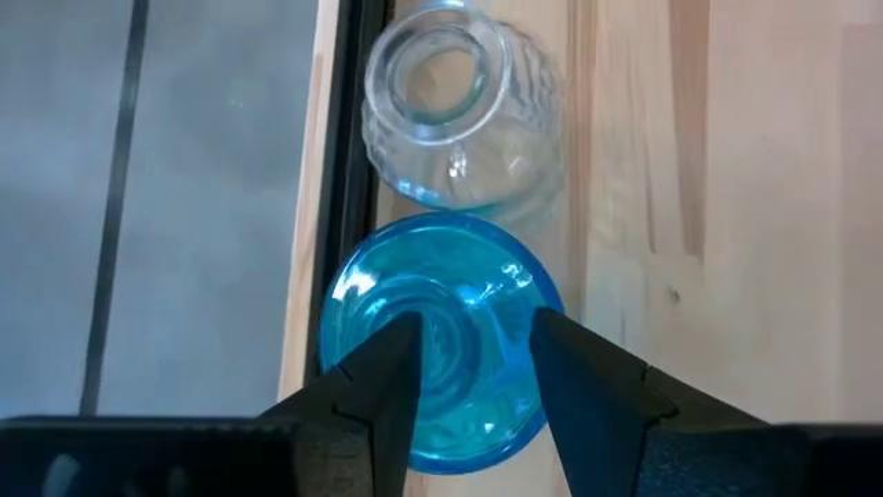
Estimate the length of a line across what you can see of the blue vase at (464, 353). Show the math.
True span ~ 6.2 cm
Opposite edges: (363, 243), (536, 432)
Span in the image = sqrt((536 - 363)**2 + (432 - 243)**2) = 256 px
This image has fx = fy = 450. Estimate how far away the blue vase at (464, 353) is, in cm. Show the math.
Depth = focal length * true span / span in the image = 450 * 6.2 / 256 = 10.9 cm
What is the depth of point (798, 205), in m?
0.15
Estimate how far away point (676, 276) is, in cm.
16.2
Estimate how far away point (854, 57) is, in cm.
15.2
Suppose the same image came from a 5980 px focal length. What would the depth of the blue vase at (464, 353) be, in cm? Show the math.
Depth = focal length * true span / span in the image = 5980 * 6.2 / 256 = 144.8 cm
